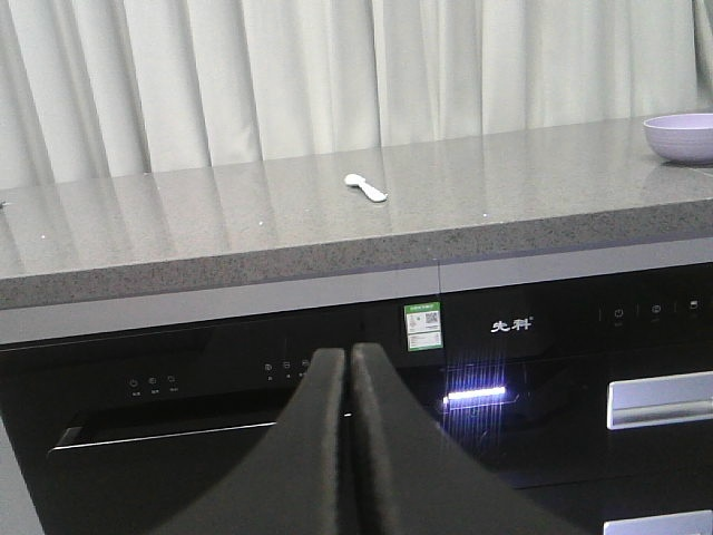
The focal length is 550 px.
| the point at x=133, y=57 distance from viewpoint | 119.3 cm |
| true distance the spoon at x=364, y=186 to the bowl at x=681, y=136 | 43.8 cm |
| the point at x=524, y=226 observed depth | 64.9 cm |
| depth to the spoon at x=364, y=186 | 86.1 cm |
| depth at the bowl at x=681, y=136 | 75.0 cm |
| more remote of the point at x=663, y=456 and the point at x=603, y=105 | the point at x=603, y=105 |
